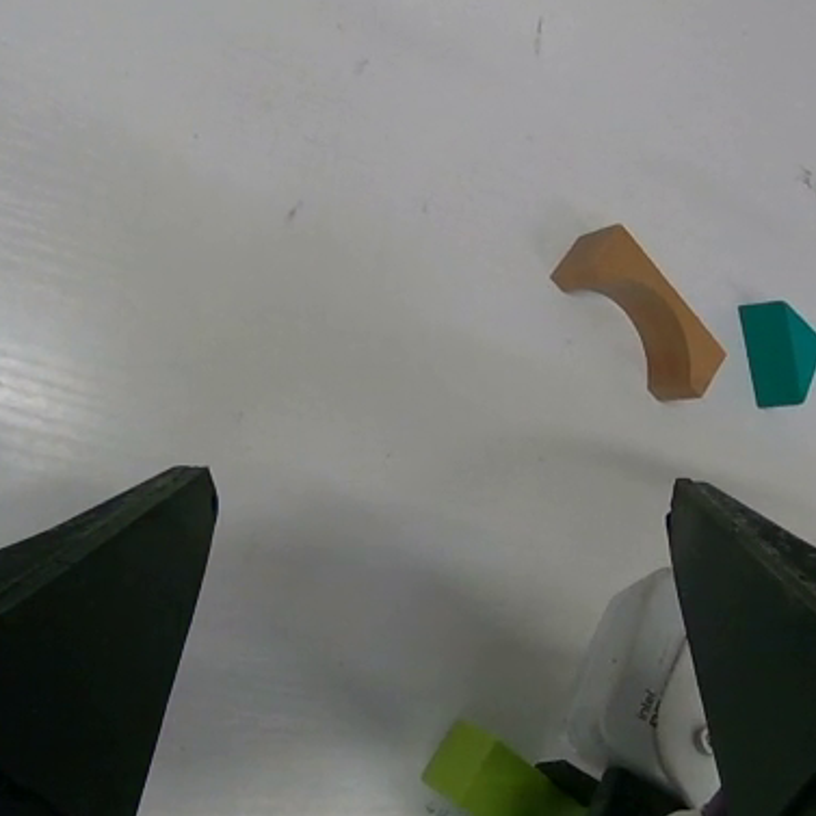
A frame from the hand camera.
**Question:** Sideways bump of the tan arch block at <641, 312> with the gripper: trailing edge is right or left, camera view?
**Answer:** Left

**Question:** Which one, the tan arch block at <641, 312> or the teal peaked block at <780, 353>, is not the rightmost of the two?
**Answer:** The tan arch block

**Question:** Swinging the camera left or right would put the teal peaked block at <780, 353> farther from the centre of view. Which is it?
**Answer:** Left

